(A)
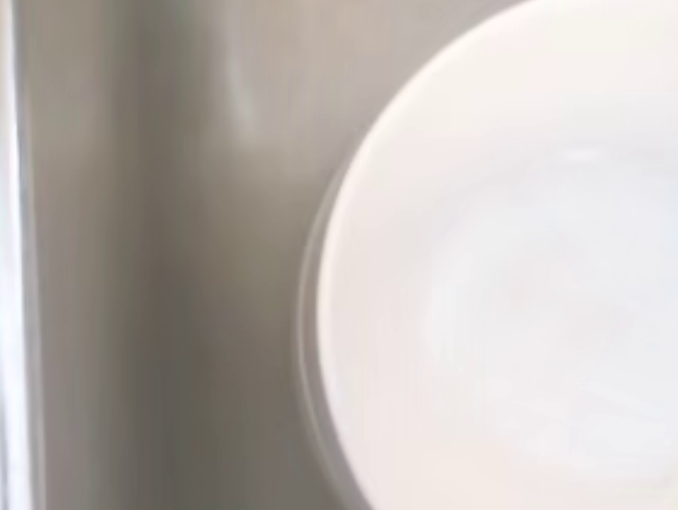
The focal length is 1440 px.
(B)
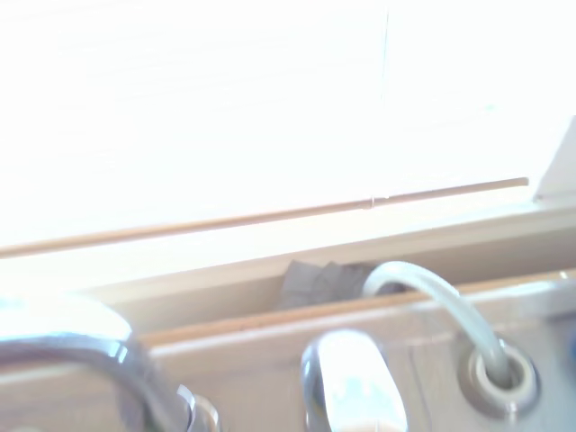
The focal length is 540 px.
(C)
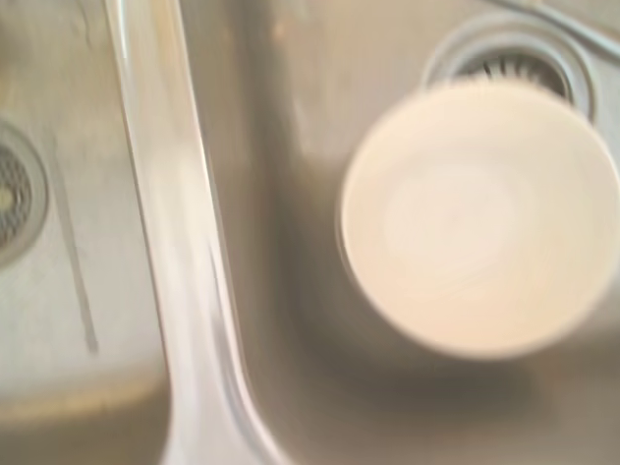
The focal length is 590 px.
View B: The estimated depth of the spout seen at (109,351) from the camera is 22.2 cm.
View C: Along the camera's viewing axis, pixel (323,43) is 39.5 cm out.
